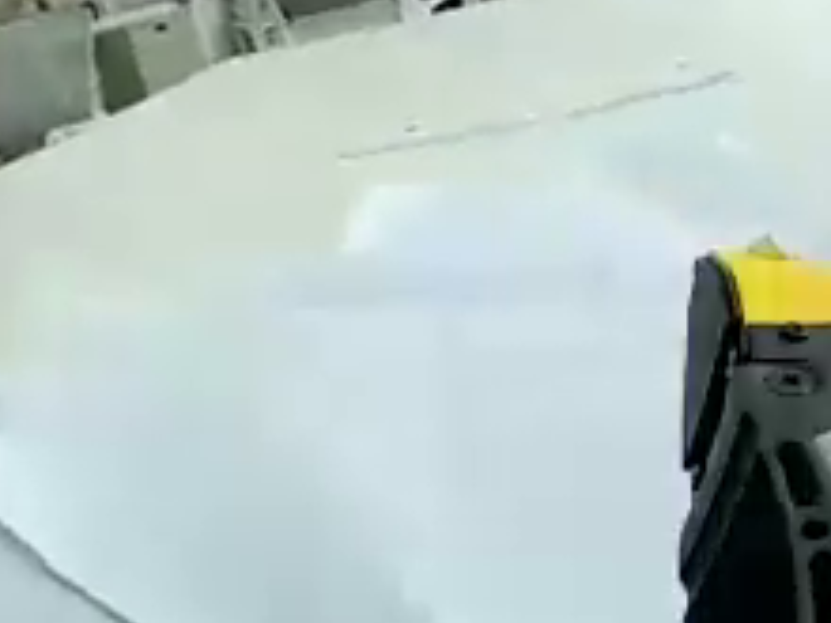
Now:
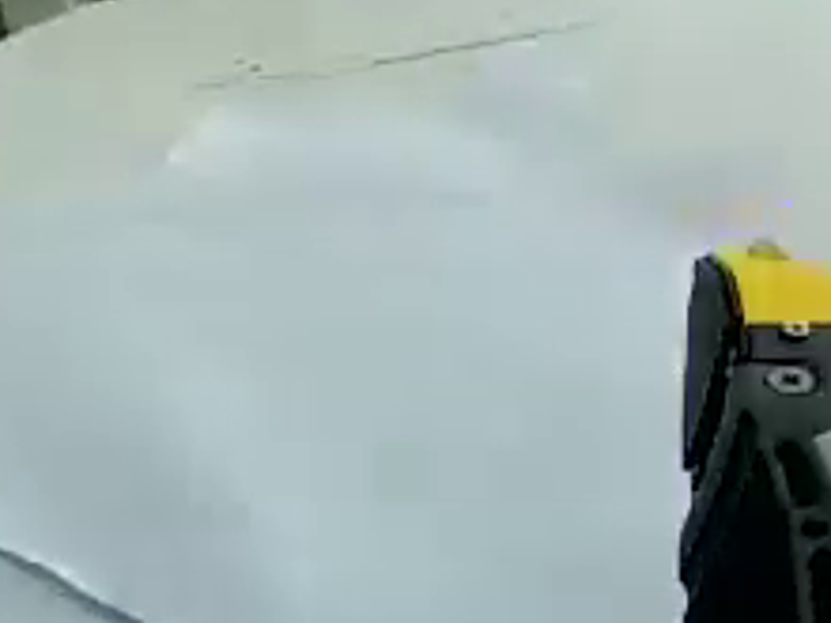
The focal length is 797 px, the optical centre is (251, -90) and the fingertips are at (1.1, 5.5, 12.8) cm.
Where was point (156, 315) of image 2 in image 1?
[322, 401]
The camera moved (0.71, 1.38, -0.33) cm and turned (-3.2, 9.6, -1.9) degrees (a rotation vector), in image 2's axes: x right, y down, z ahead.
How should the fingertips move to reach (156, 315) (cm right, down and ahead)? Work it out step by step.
Match in image 1: (322, 401)
Lens distortion: too large to triangulate
Estimated depth: about 25.8 cm
Right of the camera: about -3.4 cm
Down from the camera: about 14.5 cm
From the fingertips = (right, down, depth) - fingertips = (-3.4, 14.5, 25.8) - (1.1, 5.5, 12.8) = (-4.5, 9.0, 13.0) cm
Between the fingers? no
